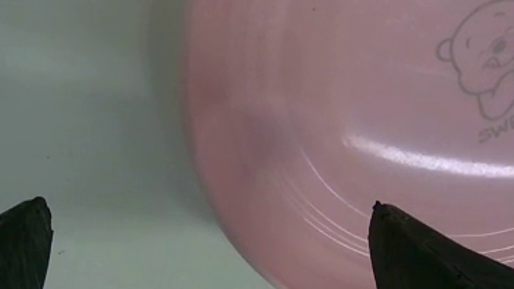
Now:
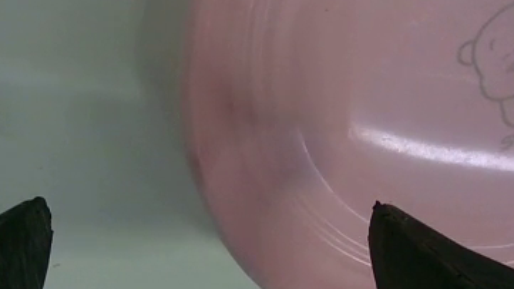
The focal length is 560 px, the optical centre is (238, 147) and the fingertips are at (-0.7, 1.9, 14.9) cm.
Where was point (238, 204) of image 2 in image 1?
[233, 188]
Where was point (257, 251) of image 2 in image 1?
[251, 232]
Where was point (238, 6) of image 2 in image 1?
[232, 4]
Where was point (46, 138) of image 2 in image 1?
[56, 130]
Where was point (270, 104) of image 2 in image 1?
[262, 96]
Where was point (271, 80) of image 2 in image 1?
[262, 73]
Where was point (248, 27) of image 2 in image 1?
[241, 24]
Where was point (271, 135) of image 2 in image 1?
[263, 125]
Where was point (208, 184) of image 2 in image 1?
[206, 172]
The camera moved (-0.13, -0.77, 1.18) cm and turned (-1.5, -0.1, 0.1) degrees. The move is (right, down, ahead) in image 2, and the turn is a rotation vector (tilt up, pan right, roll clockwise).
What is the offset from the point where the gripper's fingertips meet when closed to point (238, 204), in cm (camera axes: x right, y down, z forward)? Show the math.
Same point in image 1: (233, 188)
Lens distortion: small
Without the rotation = (233, 188) rotated by (1.5, 0.1, -0.1) degrees = (234, 173)
Parallax in y = 173 − 204 = -31 px
Pixels from centre = 173 − 147 = 26 px
Depth = (focal length × move down − pixels from centre × move ahead) ÷ parallax = (560 × (-0.77) − 26 × 1.18) ÷ (-31) = (-431.2 − 30.68) ÷ (-31) = -461.88 ÷ (-31) = 14.9 cm
Right of the camera = (x − centre x) × depth ÷ focal length = (238 − 238) × 14.9 ÷ 560 = 0.0 cm
Down from the camera = (y − centre y) × depth ÷ focal length = (204 − 147) × 14.9 ÷ 560 = 1.5 cm
From the fingertips = (right, down, depth) − fingertips = (0.0, 1.5, 14.9) − (-0.7, 1.9, 14.9) = (0.7, -0.4, 0.0) cm
Would the fingertips close on that exact spot? yes
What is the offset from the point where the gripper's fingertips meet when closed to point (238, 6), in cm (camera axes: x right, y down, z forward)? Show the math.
Same point in image 1: (232, 4)
Lens distortion: small
Without the rotation = (232, 4) rotated by (1.5, 0.1, -0.1) degrees = (233, -12)
Parallax in y = -12 − 6 = -18 px
Pixels from centre = -12 − 147 = -159 px
Depth = (focal length × move down − pixels from centre × move ahead) ÷ parallax = (560 × (-0.77) − (-159) × 1.18) ÷ (-18) = (-431.2 − (-187.62)) ÷ (-18) = -243.58 ÷ (-18) = 13.5 cm
Right of the camera = (x − centre x) × depth ÷ focal length = (238 − 238) × 13.5 ÷ 560 = 0.0 cm
Down from the camera = (y − centre y) × depth ÷ focal length = (6 − 147) × 13.5 ÷ 560 = -3.4 cm
From the fingertips = (right, down, depth) − fingertips = (0.0, -3.4, 13.5) − (-0.7, 1.9, 14.9) = (0.7, -5.3, -1.4) cm
Would the fingertips close on that exact spot? no
